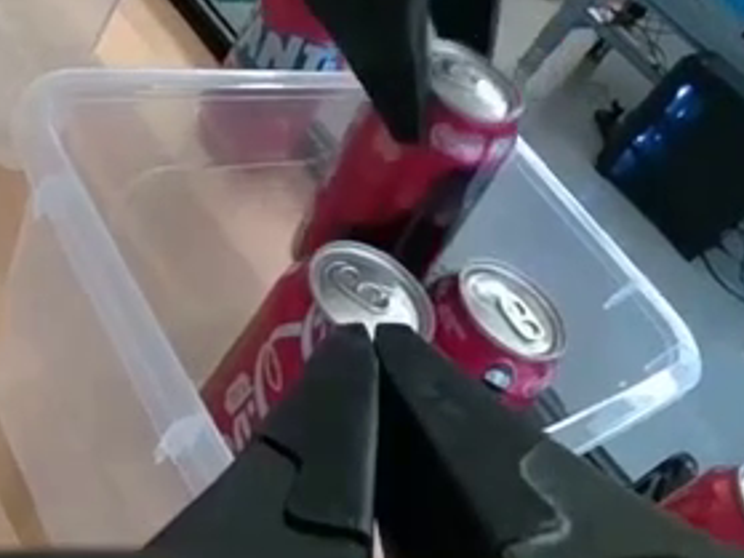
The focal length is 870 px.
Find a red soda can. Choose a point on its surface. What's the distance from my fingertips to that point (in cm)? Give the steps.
Where the fingertips would meet: pixel (382, 366), depth ≈ 10.9 cm
Red soda can: pixel (396, 196), depth ≈ 36.3 cm
Forward = object depth - fingertip depth = 36.3 - 10.9 = 25.4 cm
Right of the fingertips ≈ 3.0 cm
Down from the fingertips ≈ -2.8 cm
Straight-line distance = √(forward² + right² + down²) = √(25.4² + 3.0² + (-2.8)²) = 25.7 cm
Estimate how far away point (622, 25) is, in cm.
315.9
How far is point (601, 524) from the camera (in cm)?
6.1
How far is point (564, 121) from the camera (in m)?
3.08
